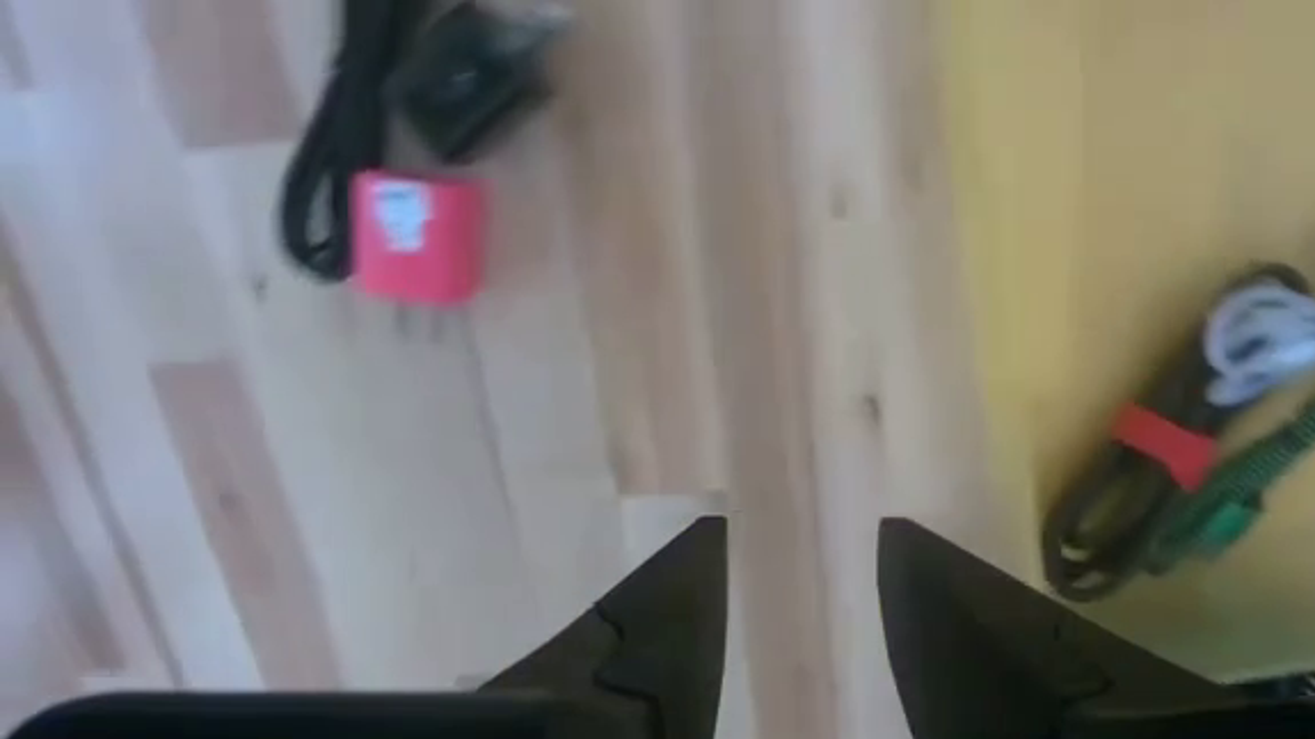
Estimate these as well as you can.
- teleop here, will the red-pink charger plug at pixel column 419, row 218 fit between the pads at 10cm open?
- yes
